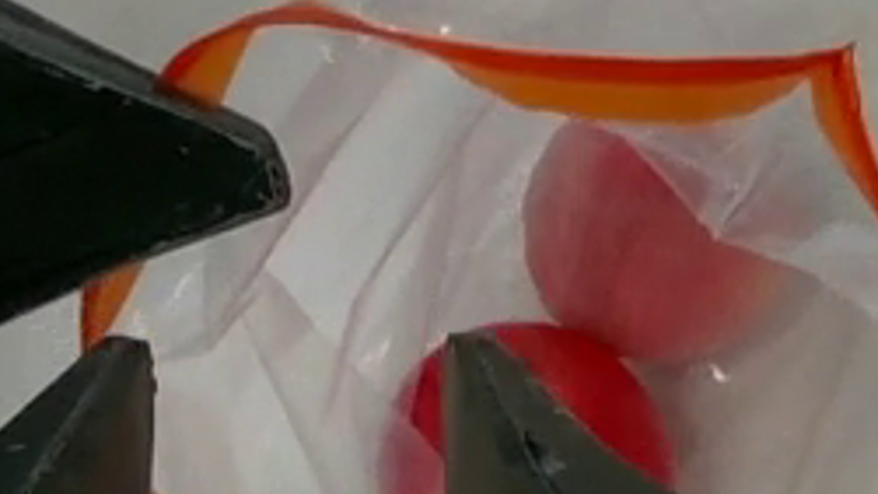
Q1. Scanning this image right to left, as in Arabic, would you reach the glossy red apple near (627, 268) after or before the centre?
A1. before

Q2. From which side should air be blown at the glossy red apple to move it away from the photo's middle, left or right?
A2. left

